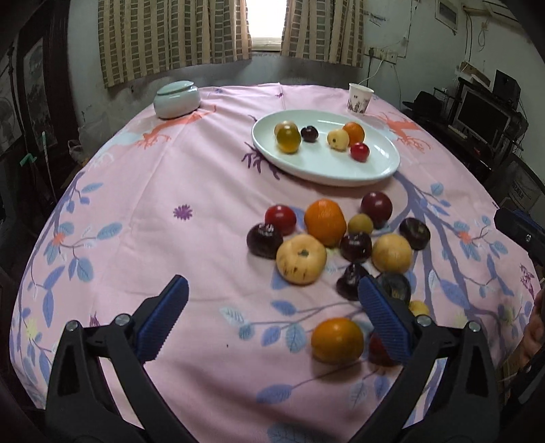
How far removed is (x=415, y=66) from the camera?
0.905 metres

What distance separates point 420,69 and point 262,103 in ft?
4.411

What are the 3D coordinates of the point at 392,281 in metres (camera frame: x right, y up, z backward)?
(0.109, -0.059, -0.160)

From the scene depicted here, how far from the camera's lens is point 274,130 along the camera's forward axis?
34.6 centimetres

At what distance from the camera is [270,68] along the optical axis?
0.990 metres

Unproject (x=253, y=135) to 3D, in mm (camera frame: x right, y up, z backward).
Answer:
(-29, 127, -311)

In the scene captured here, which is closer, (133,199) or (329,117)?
(133,199)

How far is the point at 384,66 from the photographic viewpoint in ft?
3.118

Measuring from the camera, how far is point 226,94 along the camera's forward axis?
580 mm

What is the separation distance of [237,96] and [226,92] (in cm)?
9.2

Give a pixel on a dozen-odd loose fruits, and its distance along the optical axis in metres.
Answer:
(327, 222), 0.193 metres

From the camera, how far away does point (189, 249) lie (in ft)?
0.671

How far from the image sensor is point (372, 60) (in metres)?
0.928

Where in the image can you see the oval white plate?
[382, 174]

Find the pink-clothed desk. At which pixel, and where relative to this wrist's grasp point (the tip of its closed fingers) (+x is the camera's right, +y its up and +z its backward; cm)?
[170,239], offset (-11.3, 1.0, -8.2)

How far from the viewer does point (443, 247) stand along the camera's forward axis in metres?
0.208

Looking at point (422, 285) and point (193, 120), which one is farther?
point (193, 120)

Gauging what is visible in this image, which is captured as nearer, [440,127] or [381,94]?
[440,127]

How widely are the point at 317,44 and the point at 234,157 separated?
945 millimetres

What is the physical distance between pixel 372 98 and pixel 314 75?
56.7 centimetres
